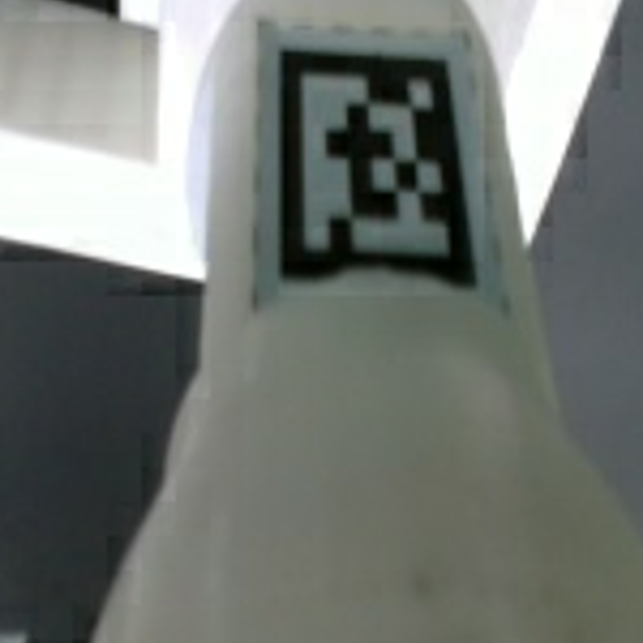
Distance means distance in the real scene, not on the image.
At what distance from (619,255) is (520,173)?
0.249 ft

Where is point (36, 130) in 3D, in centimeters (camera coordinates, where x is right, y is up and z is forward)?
(-6.4, 2.4, 15.3)

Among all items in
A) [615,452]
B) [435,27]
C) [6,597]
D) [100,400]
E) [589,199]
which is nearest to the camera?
[435,27]

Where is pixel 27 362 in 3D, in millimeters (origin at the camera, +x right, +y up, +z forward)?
(-101, -8, 233)

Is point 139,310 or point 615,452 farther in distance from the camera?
point 615,452

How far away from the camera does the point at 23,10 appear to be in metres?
0.17

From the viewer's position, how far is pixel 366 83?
0.297ft

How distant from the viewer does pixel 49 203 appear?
16.0 cm

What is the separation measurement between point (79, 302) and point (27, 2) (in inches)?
2.69

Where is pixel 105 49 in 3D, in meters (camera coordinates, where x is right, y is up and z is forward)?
(-0.053, 0.038, 0.167)

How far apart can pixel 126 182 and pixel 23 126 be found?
0.90 inches

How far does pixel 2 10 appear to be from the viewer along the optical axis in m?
0.17

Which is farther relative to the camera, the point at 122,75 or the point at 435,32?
the point at 122,75

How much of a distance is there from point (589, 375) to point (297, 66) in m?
0.19

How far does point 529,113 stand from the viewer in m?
0.15

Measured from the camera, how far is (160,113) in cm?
11.1

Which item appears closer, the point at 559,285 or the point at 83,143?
the point at 83,143

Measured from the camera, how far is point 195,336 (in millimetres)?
230

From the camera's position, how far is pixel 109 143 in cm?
15.6

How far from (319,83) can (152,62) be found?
0.09m

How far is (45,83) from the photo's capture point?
15.8 centimetres

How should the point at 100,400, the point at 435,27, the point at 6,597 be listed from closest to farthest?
the point at 435,27
the point at 100,400
the point at 6,597

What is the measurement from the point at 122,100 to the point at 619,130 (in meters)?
0.14
